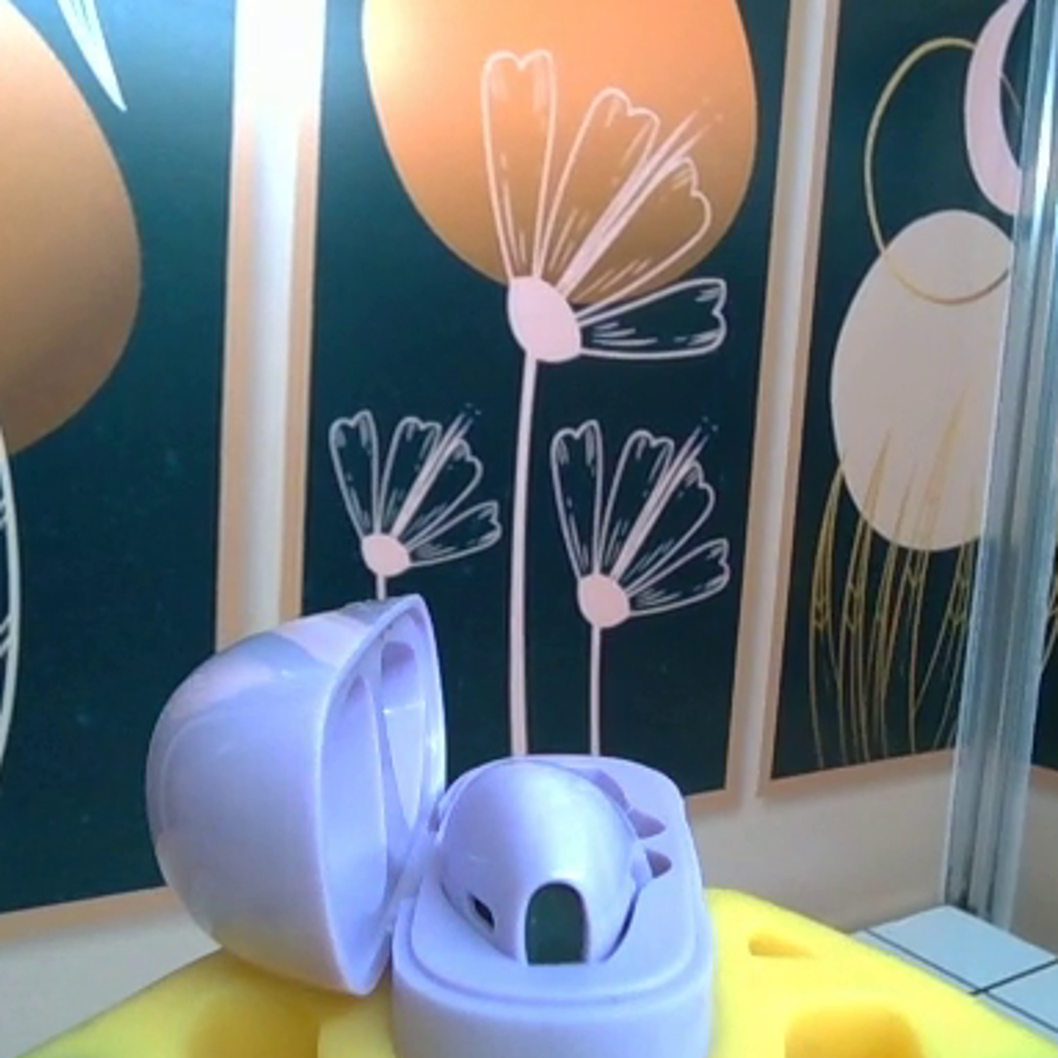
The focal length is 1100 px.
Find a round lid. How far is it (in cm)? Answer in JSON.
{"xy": [299, 747], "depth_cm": 6.5}
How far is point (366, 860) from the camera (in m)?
0.072
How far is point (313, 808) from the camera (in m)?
0.064
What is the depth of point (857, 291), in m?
0.752
